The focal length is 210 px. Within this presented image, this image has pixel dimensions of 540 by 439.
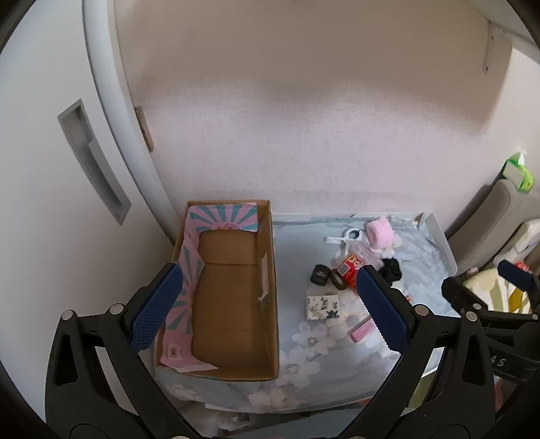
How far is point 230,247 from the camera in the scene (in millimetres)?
438

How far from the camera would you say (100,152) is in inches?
8.64

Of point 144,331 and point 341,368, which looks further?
point 341,368

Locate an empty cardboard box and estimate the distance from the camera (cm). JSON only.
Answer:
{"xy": [233, 297], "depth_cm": 38.0}

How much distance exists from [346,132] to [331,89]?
0.076 metres

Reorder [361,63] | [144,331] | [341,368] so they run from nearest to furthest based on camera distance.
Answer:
[144,331], [361,63], [341,368]

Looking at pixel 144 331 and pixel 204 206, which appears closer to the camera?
pixel 144 331

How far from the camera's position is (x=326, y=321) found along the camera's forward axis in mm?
350

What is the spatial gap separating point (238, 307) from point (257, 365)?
0.120 m

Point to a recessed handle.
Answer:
(91,159)

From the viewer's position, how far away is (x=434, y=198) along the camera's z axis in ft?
1.324

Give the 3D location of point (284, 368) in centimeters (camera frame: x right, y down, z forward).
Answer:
(2.8, 26.5, 29.5)

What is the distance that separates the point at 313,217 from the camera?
44.4 centimetres

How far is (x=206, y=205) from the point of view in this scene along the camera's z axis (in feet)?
1.271

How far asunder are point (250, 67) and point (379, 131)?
0.727 ft

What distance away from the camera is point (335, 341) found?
322mm

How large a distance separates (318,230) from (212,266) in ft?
0.833

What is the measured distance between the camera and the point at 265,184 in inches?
14.37

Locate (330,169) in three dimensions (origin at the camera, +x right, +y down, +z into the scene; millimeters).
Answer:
(108, -85, 344)
